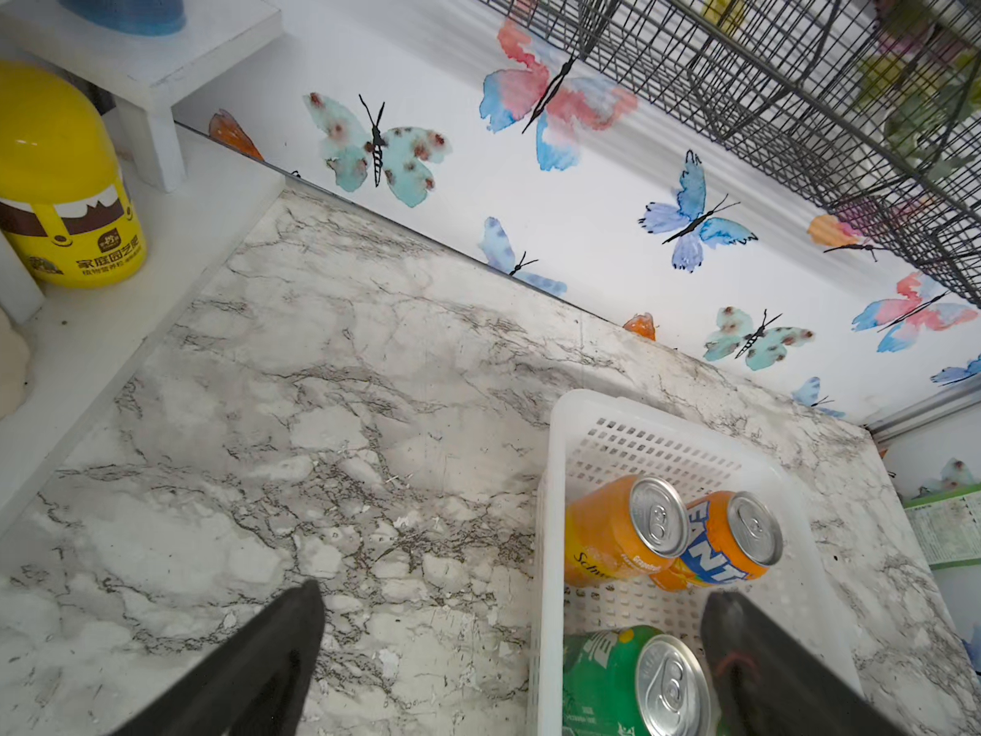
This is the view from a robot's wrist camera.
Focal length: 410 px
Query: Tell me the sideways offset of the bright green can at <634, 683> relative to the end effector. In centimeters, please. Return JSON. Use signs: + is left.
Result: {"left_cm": -6.8}
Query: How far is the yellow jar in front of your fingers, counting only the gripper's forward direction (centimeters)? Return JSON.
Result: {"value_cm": 19.8}
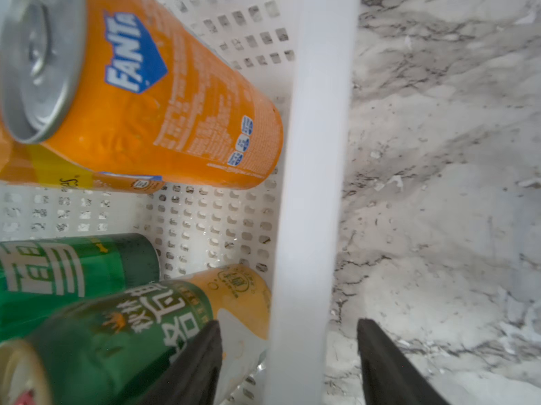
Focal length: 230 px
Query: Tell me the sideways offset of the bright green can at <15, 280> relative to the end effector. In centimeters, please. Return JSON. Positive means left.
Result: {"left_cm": 14.2}
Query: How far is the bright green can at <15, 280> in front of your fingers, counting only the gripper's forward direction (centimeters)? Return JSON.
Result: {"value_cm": 2.8}
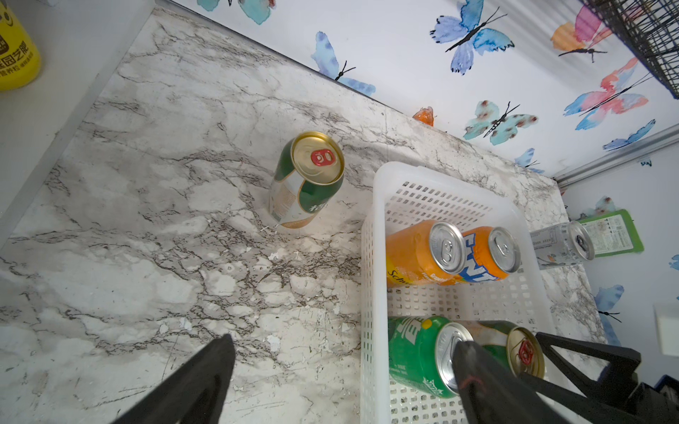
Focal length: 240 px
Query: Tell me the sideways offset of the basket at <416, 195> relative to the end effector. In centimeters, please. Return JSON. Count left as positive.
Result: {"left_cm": -9.6}
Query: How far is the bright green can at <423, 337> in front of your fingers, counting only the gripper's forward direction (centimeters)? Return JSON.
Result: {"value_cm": 8.2}
